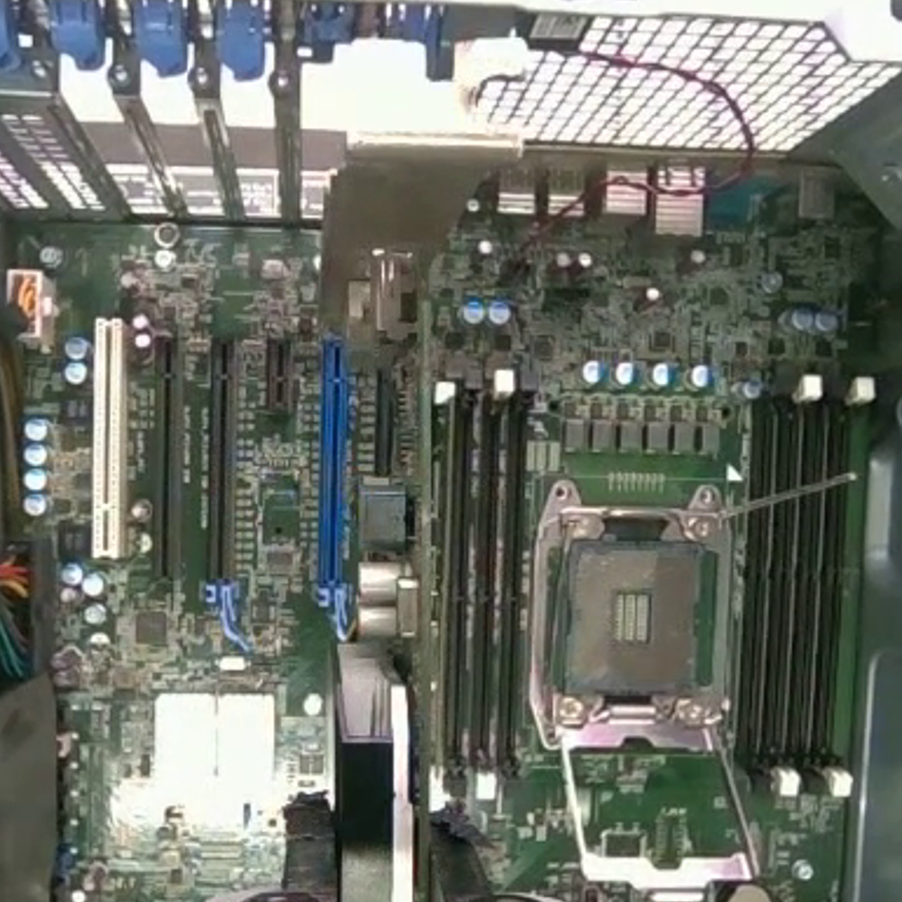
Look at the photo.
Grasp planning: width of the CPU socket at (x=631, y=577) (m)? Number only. 0.076
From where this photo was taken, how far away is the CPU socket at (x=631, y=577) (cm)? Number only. 35.4
